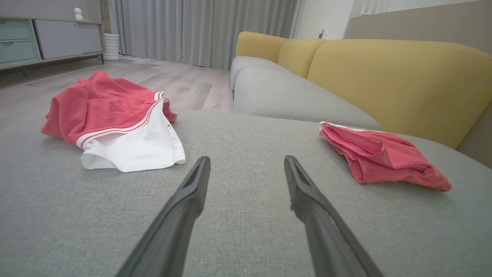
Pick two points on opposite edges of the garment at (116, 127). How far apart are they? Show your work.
Real size ≈ 20.1 cm
Opposite edges: (51, 104), (184, 151)
Apparent size = √((184 - 51)² + (151 - 104)²) = 141 px
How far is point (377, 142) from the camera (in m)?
0.277
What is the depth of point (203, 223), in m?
0.187
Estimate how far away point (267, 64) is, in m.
1.903
